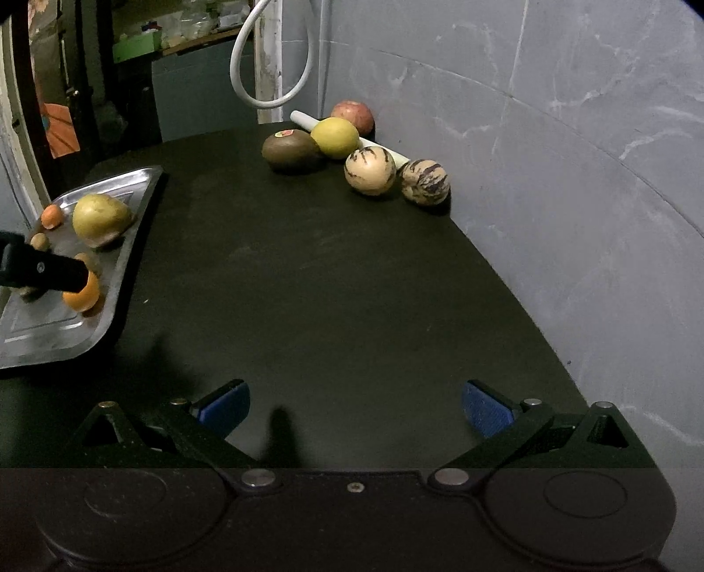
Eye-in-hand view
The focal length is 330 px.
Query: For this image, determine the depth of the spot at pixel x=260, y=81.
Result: 63.6 centimeters
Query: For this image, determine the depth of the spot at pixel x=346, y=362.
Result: 20.3 centimeters
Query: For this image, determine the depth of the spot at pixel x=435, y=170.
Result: 29.4 centimeters
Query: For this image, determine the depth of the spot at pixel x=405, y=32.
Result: 29.6 centimeters
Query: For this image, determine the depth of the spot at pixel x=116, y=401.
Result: 16.6 centimeters
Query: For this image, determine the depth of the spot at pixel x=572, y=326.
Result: 20.4 centimeters
